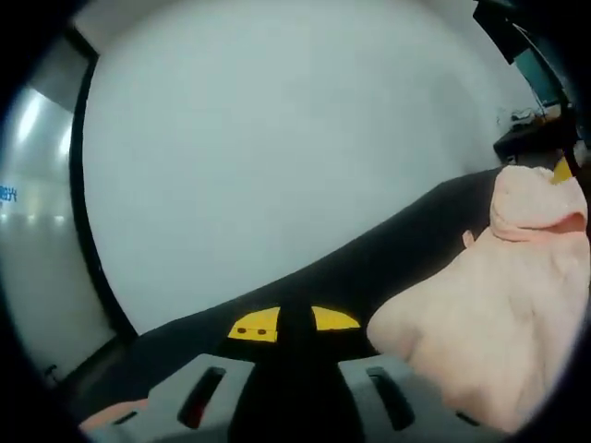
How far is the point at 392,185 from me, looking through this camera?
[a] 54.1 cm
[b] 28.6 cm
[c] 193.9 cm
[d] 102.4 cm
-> a
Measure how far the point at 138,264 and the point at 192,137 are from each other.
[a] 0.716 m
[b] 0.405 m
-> b
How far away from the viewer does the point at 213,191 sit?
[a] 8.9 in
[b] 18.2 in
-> b
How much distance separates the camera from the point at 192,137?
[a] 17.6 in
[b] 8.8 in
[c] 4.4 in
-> a
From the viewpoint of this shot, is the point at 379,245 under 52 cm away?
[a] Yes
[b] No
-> a
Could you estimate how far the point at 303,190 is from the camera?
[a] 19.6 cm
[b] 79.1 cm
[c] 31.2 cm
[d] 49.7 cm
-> d
